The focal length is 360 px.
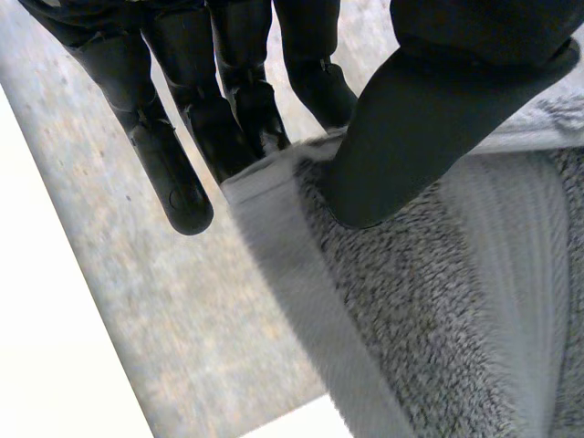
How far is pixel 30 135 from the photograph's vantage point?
0.639 metres

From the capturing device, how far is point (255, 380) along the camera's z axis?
635mm

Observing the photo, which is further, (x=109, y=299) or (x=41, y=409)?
(x=109, y=299)

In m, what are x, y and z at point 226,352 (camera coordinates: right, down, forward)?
(-0.118, 0.233, 0.636)

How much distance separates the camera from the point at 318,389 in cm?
64.0

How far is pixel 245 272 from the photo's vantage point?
0.646m

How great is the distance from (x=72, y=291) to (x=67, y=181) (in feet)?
0.663

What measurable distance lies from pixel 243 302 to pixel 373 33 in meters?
0.566

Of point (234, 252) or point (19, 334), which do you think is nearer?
point (19, 334)

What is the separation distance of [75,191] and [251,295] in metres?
0.367

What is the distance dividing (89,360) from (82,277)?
0.496 feet

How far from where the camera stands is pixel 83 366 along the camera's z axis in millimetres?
518

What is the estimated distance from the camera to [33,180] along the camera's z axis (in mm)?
611

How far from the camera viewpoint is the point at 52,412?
44.2cm

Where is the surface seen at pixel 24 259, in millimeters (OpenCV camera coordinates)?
(-383, 54, 506)

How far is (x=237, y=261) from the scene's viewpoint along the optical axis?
646 millimetres

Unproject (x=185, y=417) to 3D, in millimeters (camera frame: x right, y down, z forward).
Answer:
(-188, 343, 624)

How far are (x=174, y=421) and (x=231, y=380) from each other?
120 mm

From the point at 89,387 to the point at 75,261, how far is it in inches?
8.53

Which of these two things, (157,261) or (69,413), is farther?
(157,261)

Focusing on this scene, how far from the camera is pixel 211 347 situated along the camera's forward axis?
2.082 ft
